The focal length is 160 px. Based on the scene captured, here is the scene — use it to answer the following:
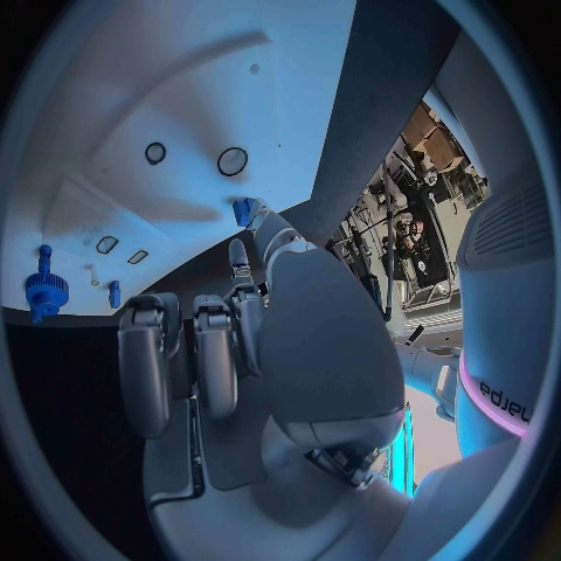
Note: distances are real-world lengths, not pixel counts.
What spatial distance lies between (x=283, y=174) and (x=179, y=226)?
0.105 metres

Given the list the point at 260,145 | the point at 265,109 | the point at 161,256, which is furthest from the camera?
the point at 161,256

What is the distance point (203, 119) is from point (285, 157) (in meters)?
0.072

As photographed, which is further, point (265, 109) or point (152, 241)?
point (152, 241)

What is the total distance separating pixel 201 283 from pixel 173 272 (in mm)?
102

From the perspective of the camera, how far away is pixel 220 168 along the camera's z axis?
0.096 m

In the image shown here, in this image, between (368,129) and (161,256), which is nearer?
(368,129)

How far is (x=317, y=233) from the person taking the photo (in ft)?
1.187

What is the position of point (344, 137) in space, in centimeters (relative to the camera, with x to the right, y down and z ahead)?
(6.6, -11.2, 12.2)

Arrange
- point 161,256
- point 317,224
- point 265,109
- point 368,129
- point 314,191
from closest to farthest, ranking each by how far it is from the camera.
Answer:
1. point 265,109
2. point 368,129
3. point 161,256
4. point 314,191
5. point 317,224

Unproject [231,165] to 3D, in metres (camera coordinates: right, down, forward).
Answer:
(-0.032, -0.066, 0.099)

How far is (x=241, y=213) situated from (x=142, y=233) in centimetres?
9.0

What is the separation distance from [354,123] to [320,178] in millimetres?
69

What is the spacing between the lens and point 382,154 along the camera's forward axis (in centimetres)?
16.2

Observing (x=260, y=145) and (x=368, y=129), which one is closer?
(x=260, y=145)

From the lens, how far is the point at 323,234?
39.0 cm

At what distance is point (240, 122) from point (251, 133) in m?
0.012

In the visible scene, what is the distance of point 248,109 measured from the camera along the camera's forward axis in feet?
0.222

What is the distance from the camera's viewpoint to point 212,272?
0.931 ft

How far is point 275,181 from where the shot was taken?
0.138 m

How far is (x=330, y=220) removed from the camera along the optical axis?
319mm

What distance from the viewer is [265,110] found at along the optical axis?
73 mm

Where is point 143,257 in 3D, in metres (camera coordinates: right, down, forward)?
(-0.141, -0.018, 0.130)
